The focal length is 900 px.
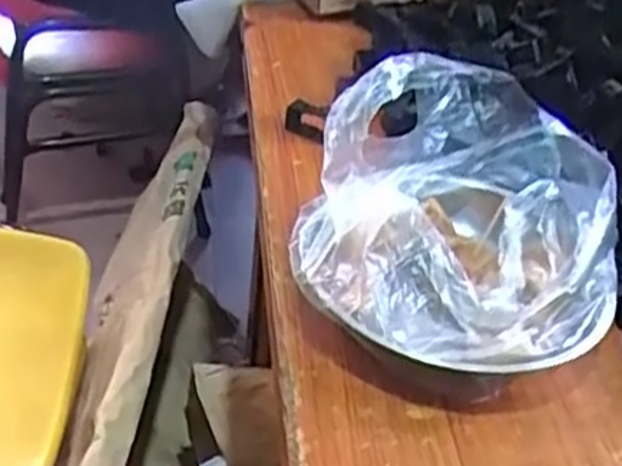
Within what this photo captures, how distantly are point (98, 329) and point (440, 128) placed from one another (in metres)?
0.491

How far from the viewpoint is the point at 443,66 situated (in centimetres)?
65.0

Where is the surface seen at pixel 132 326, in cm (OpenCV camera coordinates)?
(-16.3, 8.5, 80.4)

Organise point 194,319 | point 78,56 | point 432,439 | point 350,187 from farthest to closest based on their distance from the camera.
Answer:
1. point 78,56
2. point 194,319
3. point 350,187
4. point 432,439

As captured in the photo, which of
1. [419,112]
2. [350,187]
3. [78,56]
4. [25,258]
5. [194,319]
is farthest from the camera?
[78,56]

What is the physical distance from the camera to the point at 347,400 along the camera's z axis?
0.487m

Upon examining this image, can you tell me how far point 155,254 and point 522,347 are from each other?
46.6cm

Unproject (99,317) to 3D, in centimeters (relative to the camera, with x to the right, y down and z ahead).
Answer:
(-23.7, 9.5, 98.8)

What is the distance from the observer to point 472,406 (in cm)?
49.5

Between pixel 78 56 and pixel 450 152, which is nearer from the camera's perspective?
pixel 450 152

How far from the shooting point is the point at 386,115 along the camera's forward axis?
0.666 m

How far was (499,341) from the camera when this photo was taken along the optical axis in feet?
1.608

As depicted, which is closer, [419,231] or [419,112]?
[419,231]

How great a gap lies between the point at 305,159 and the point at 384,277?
0.191 metres

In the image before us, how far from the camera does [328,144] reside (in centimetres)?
58.4

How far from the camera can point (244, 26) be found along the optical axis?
83.1 cm

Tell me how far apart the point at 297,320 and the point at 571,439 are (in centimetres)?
17.1

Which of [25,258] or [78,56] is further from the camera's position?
[78,56]

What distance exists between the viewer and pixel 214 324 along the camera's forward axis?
127.0 centimetres

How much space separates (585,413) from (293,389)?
0.530 feet

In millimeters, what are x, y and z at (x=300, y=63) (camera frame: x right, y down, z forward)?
(-10, -148, 800)

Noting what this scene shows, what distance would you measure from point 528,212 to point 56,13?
2.734 ft

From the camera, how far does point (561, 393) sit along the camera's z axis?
0.510 metres
